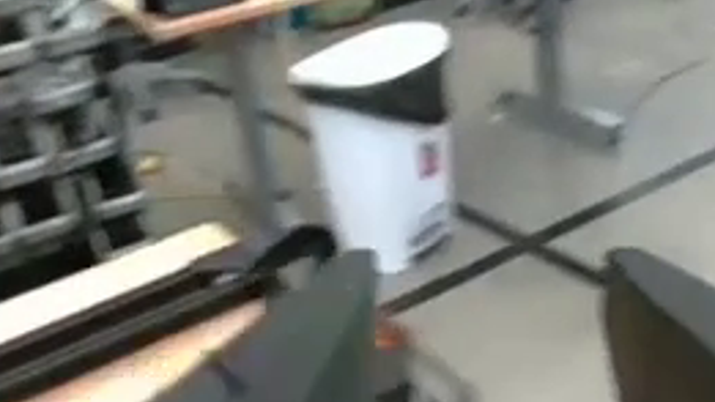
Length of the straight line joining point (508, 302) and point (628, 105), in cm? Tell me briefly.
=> Close to 139 cm.
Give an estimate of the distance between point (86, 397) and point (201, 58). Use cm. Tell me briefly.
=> ~377 cm
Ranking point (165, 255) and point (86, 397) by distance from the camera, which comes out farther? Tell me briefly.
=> Point (165, 255) lies farther out.
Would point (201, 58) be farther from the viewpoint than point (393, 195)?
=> Yes.
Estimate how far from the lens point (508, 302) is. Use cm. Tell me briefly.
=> Roughly 229 cm.
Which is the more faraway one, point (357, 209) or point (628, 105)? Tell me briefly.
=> I'd go with point (628, 105).
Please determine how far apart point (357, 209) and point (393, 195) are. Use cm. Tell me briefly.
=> Just about 11 cm.
